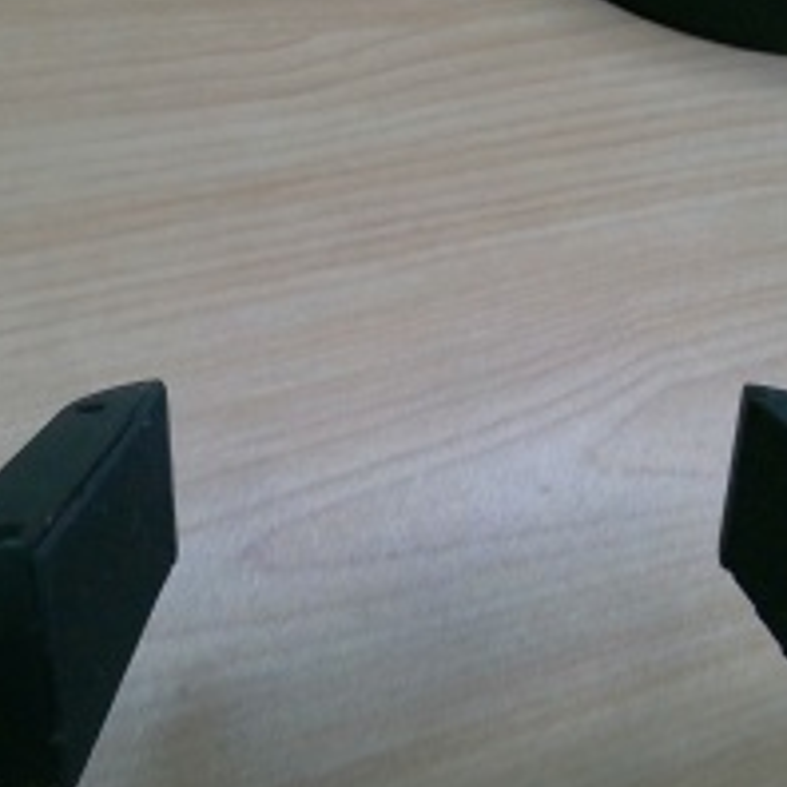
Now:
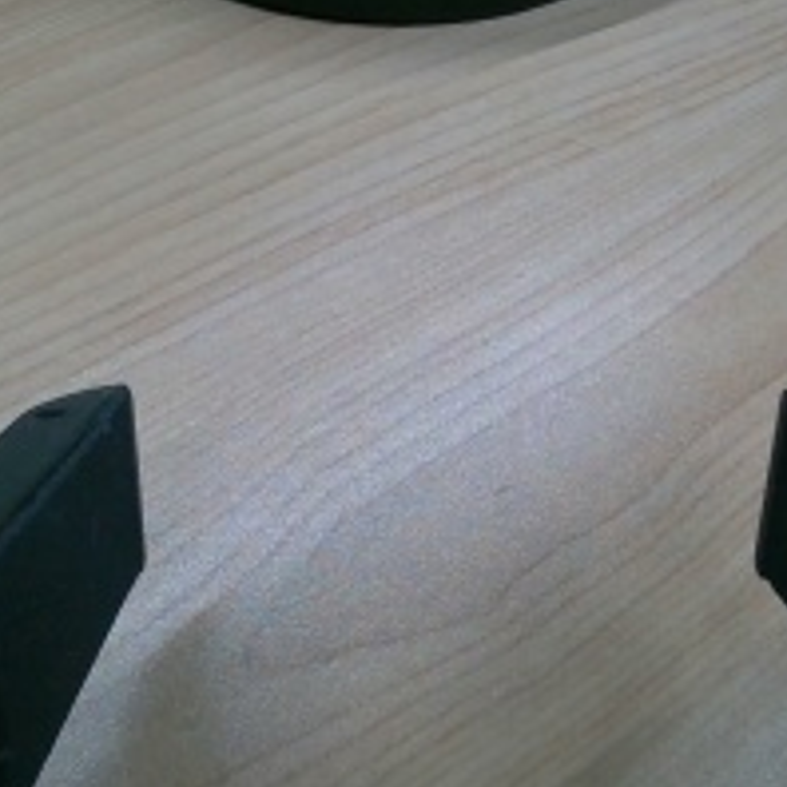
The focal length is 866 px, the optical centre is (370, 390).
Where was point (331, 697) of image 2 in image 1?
[649, 501]
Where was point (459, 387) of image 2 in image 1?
[769, 322]
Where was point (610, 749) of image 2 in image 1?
out of view
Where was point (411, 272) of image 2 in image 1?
[738, 232]
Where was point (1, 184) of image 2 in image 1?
[422, 96]
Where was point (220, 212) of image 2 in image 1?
[589, 154]
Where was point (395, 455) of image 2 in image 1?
[713, 355]
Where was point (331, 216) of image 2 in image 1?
[677, 177]
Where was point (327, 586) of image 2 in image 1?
[652, 428]
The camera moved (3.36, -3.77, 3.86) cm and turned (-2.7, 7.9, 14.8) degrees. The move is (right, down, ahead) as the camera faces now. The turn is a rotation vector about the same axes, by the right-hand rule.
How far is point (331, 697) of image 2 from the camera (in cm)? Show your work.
In image 1: (649, 501)
Lens distortion: small
Without the rotation = (649, 501) rotated by (2.7, -7.9, -14.8) degrees = (536, 400)
Disparity in y = 400 - 697 = -297 px
Pixels from centre = 400 - 390 = 10 px
Depth = (focal length * move down - pixels from centre * move ahead) / disparity = (866 * (-3.77) - 10 * 3.86) / (-297) = (-3264.82 - 38.6) / (-297) = -3303.42 / (-297) = 11.1 cm
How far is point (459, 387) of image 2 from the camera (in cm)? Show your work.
In image 1: (769, 322)
Lens distortion: small
Without the rotation = (769, 322) rotated by (2.7, -7.9, -14.8) degrees = (602, 205)
Disparity in y = 205 - 387 = -182 px
Pixels from centre = 205 - 390 = -185 px
Depth = (focal length * move down - pixels from centre * move ahead) / disparity = (866 * (-3.77) - (-185) * 3.86) / (-182) = (-3264.82 - (-714.1)) / (-182) = -2550.72 / (-182) = 14.0 cm
